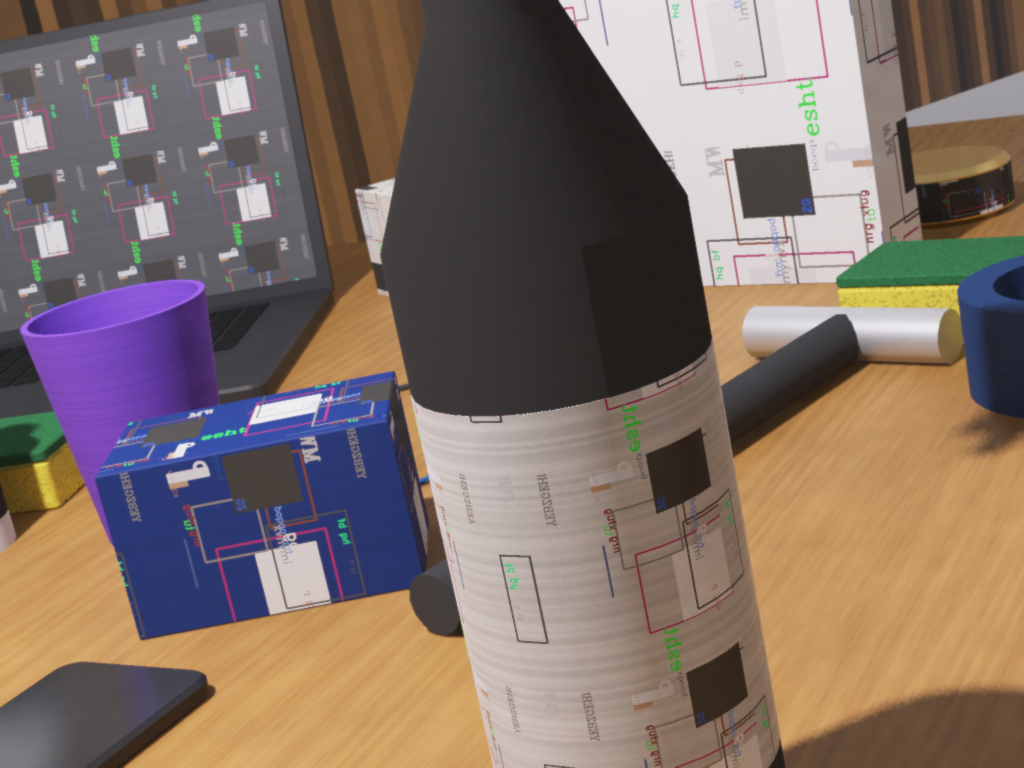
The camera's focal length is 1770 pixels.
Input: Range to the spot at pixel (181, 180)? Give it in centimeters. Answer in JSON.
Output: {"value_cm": 124.2}
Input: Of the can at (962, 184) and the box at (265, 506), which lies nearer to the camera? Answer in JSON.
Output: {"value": "box"}
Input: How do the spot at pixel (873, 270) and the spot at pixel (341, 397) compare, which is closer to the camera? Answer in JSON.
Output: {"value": "spot at pixel (341, 397)"}
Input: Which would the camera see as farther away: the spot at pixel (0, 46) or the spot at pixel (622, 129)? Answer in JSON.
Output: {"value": "spot at pixel (0, 46)"}
